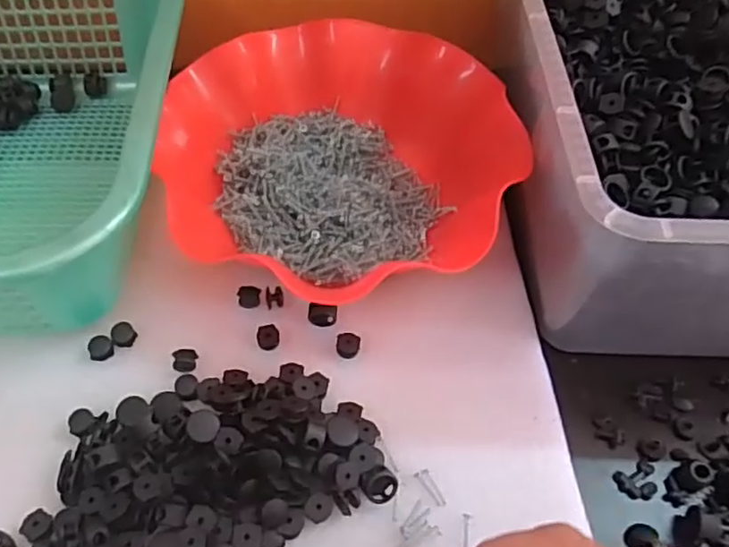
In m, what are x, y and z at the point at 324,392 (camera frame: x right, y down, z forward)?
(-0.022, 0.065, 0.344)

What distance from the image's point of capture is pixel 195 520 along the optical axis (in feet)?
0.957

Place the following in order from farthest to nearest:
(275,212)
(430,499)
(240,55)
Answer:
(240,55) > (275,212) > (430,499)

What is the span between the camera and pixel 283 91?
1.479 ft

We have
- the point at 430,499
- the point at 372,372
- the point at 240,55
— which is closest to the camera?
the point at 430,499

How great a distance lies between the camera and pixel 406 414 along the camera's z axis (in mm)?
345

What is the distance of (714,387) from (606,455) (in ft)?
0.263

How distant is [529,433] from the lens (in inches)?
13.63

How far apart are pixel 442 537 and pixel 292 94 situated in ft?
1.007

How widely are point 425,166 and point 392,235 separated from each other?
0.085 m

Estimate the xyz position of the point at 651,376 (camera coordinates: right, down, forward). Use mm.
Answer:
(164, 59, 379)

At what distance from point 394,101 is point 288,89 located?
0.250ft

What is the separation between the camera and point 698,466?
341 millimetres

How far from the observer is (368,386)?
35.3cm

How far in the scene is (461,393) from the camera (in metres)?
0.356

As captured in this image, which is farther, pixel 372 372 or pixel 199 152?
pixel 199 152

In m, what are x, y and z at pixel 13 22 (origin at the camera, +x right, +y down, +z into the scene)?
(-0.266, -0.190, 0.460)

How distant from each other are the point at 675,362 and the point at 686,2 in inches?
8.98

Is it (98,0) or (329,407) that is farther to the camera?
(98,0)

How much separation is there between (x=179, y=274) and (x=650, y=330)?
27.1 cm

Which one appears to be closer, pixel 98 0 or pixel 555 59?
pixel 555 59

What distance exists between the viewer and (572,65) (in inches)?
15.25

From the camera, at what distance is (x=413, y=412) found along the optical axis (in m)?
0.347
